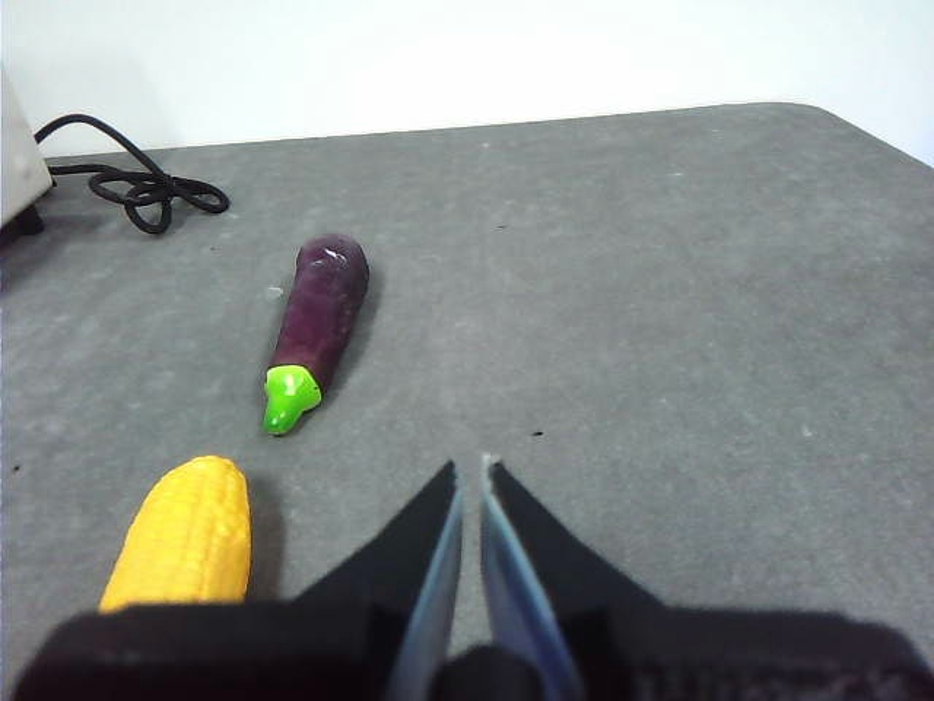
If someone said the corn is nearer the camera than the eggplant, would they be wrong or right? right
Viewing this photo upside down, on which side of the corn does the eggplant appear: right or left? left
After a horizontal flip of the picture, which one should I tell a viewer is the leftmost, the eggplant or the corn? the eggplant
